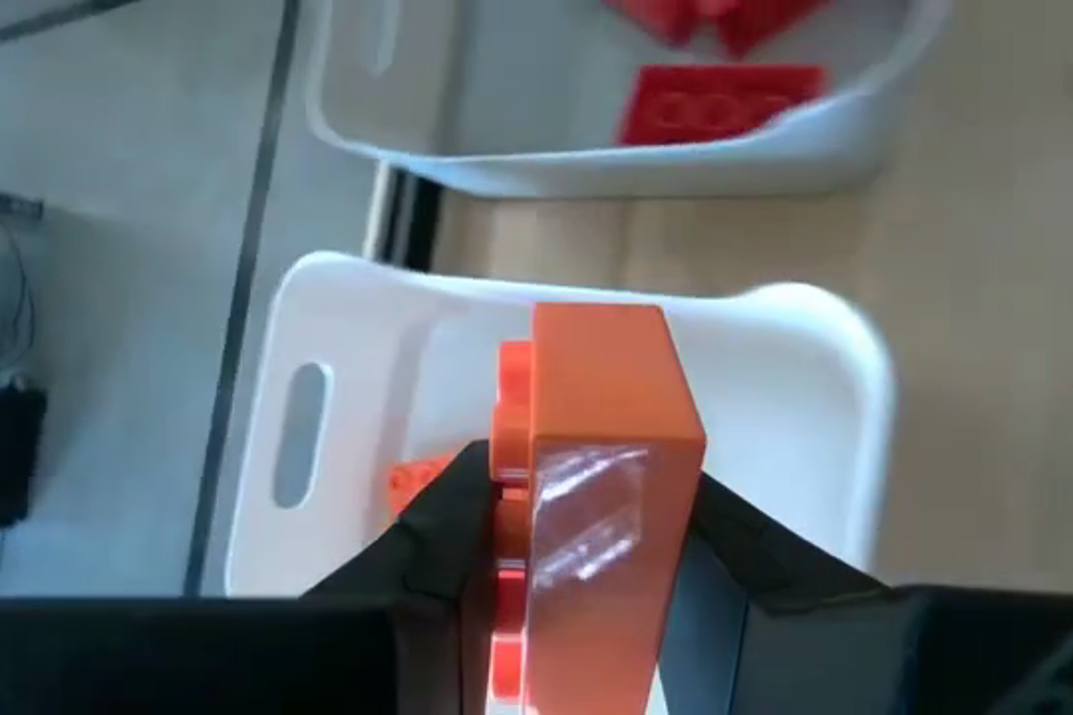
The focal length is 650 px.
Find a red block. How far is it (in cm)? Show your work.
Location: (700, 102)
Edges: (630, 105), (799, 105)
Apparent size = 799 − 630 = 169 px
Physical size ≈ 5.5 cm
Distance = focal length × physical size ÷ apparent size = 650 × 5.5 ÷ 169 = 21.2 cm
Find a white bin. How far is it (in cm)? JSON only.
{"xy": [471, 90], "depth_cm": 28.8}
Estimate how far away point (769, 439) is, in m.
0.212
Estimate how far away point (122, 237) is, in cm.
205.8
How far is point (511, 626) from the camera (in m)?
0.088
